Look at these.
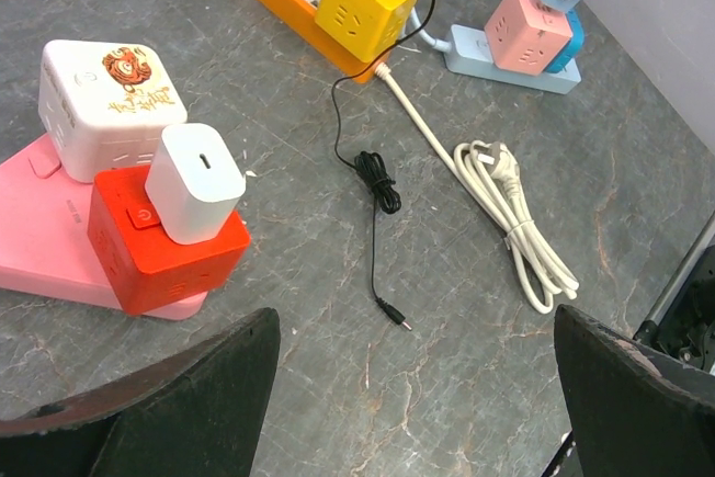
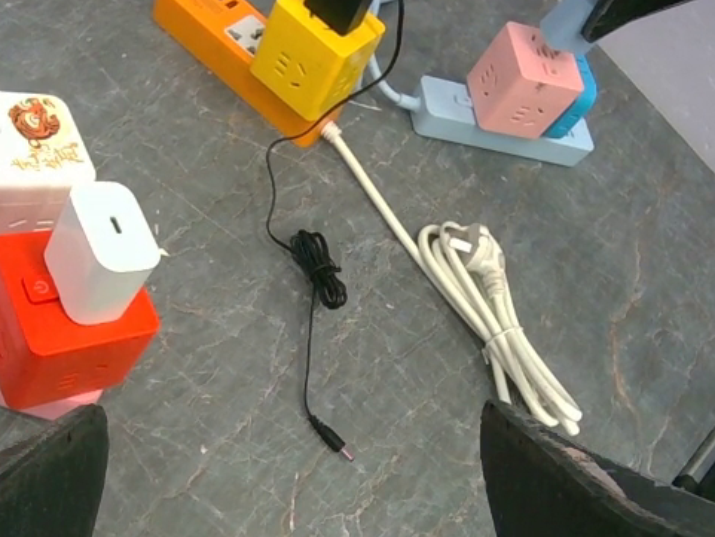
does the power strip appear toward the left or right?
left

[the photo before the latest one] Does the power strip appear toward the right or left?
right

